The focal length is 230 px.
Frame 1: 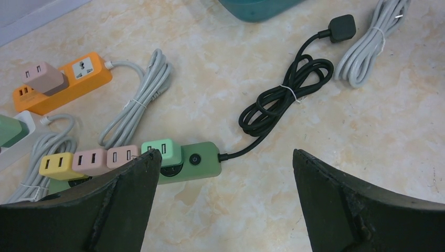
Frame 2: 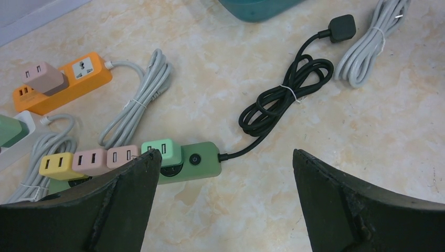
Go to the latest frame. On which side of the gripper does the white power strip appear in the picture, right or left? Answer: left
